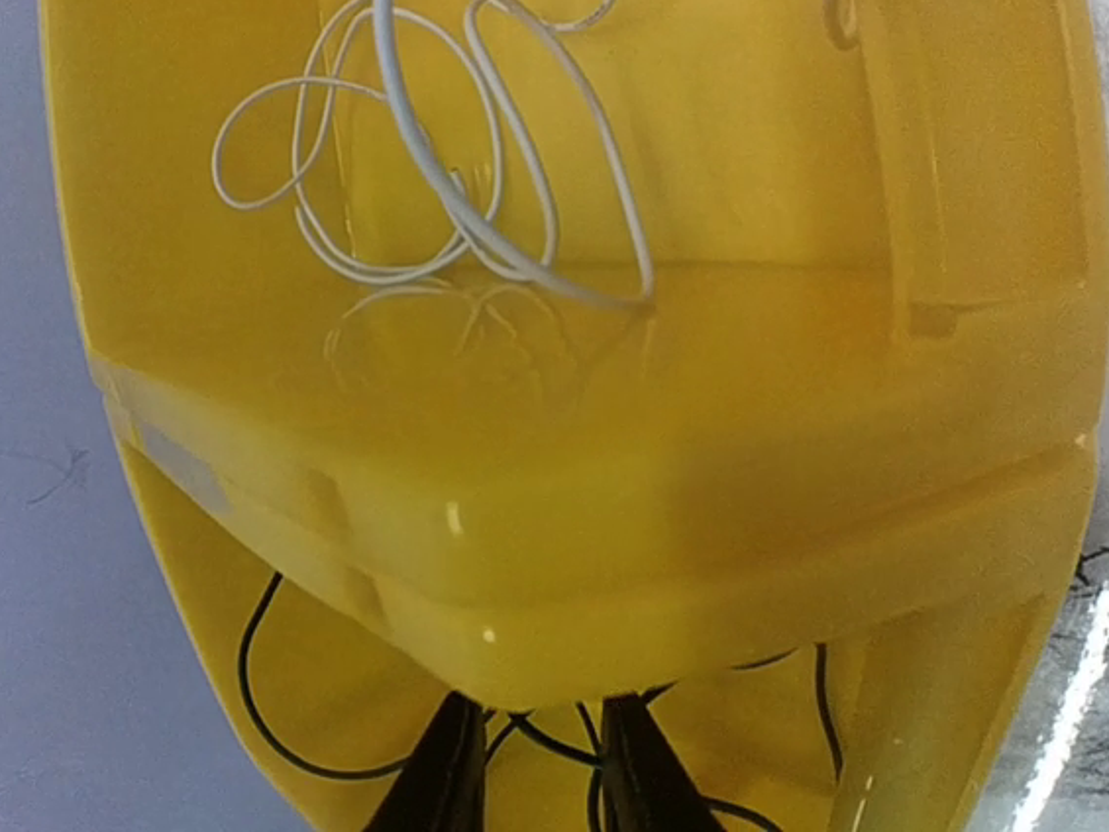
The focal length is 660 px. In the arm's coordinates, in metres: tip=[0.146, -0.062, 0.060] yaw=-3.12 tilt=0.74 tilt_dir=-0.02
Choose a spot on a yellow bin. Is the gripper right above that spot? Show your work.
Yellow bin: pixel (996, 538)
Where the gripper would land: (708, 563)
Offset right in the image ≈ 0.048 m
Offset up in the image ≈ 0.053 m
Image right, in the arm's axes = (cos(yaw), sin(yaw)) = (cos(-3.12), sin(-3.12)) = (-1.000, -0.022)
Image up, in the arm's axes = (-sin(yaw), cos(yaw)) = (0.022, -1.000)
Move = offset right * image right + offset up * image up = 0.048 * (-1.000, -0.022) + 0.053 * (0.022, -1.000) = (-0.047, -0.054) m
Target = tip + move = (0.146, -0.062) + (-0.047, -0.054) = (0.099, -0.116) m
Distance to move = sqrt((-0.047)^2 + (-0.054)^2) = 0.072 m
Lined up (within 0.02 m)? 0.072 >= 0.02, so no
